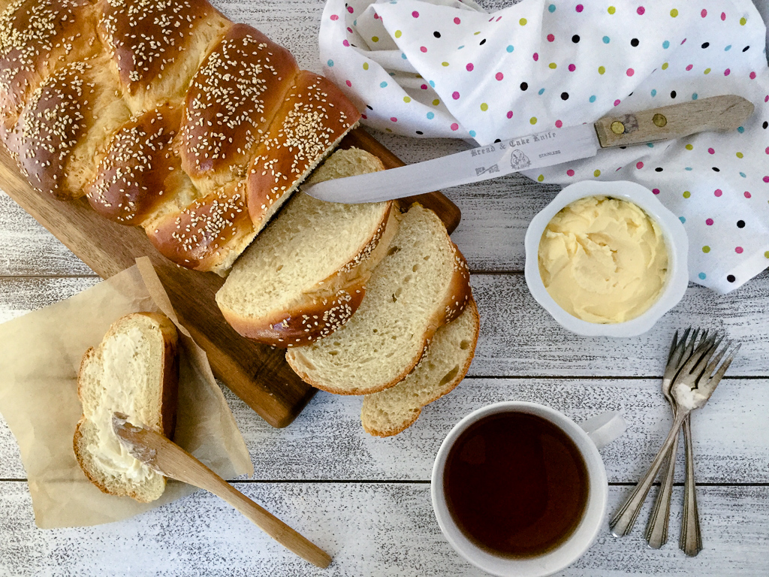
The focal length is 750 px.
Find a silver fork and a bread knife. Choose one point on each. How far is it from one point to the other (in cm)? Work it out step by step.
Silver fork: at (669, 469), depth ~ 50.5 cm
Bread knife: at (538, 150), depth ~ 48.4 cm
Difference in the image plane ~ 23.0 cm
Depth difference = 50.5 - 48.4 = 2.1 cm
Distance = sqrt(difference in the image plane**2 + depth difference**2) = sqrt(23.0**2 + 2.1**2) = 23.1 cm
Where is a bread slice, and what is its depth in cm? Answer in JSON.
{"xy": [310, 262], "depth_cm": 48.2}
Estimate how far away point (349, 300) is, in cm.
47.1
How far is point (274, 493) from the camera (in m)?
0.530
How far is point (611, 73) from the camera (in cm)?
48.5
